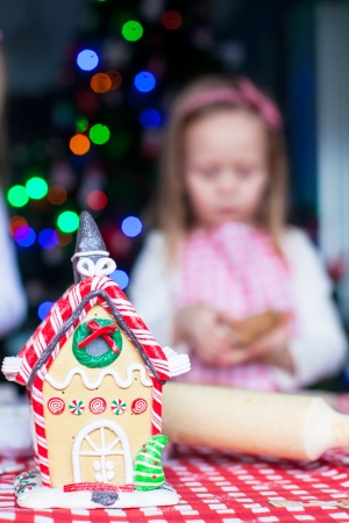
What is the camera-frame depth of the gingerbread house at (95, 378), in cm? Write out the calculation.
Edge pixels: (84, 211), (84, 509)
True size parallel to the image plane ≈ 17.9 cm
Size in pixels = 509 − 211 = 298 px
Focal length ≈ 1100 px
Depth = focal length × true size / size in pixels = 1100 × 17.9 / 298 = 66.1 cm
